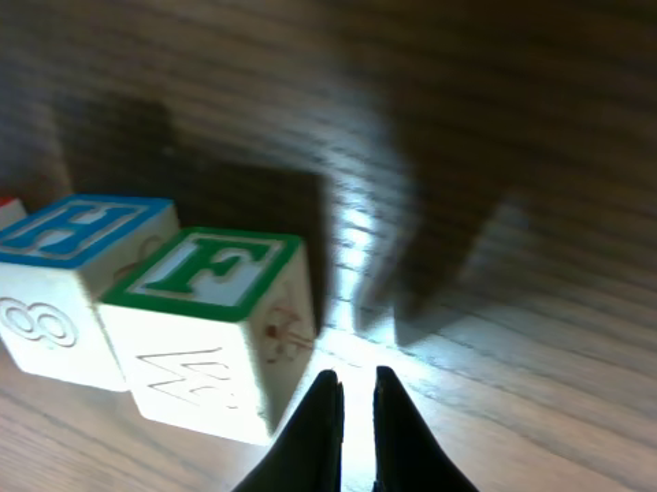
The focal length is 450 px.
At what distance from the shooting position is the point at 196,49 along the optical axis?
82 mm

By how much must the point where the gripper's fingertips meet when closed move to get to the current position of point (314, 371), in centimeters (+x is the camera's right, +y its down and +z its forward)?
(-0.8, -0.2, 2.1)

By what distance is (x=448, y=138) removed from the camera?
0.250 feet

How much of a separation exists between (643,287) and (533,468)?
0.191ft

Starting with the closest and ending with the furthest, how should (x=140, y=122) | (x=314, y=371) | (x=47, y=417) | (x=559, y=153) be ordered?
(x=559, y=153) < (x=140, y=122) < (x=314, y=371) < (x=47, y=417)

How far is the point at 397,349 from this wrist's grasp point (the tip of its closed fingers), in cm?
1.8

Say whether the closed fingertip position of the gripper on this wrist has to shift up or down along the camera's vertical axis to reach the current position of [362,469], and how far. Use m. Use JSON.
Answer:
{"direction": "down", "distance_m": 0.032}

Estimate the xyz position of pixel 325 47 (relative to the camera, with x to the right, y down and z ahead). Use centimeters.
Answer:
(0.0, -3.4, 7.5)

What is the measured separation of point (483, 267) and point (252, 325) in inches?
1.79

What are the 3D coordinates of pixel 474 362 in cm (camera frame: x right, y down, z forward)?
(3.3, 2.6, 9.9)

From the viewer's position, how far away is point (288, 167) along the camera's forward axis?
0.088 metres

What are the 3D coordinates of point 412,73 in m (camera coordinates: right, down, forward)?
(0.014, -0.029, 0.073)

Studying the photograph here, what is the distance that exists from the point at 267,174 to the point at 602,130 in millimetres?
60

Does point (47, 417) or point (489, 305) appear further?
point (47, 417)

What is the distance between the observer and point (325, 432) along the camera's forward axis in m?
0.073

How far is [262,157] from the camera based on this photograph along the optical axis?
8.9 cm

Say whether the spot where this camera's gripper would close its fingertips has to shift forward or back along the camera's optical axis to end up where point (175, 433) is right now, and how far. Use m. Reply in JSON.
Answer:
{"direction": "forward", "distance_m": 0.057}

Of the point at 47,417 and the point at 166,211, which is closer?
the point at 166,211

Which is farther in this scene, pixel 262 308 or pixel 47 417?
pixel 47 417

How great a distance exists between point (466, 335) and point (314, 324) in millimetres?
35

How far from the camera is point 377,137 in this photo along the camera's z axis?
0.080m

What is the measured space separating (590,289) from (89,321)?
96 millimetres

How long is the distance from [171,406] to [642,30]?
4.07 inches

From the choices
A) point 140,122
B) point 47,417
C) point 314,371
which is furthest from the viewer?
point 47,417

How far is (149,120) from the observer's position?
9.3 cm

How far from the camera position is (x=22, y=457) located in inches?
7.88

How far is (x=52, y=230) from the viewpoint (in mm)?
94
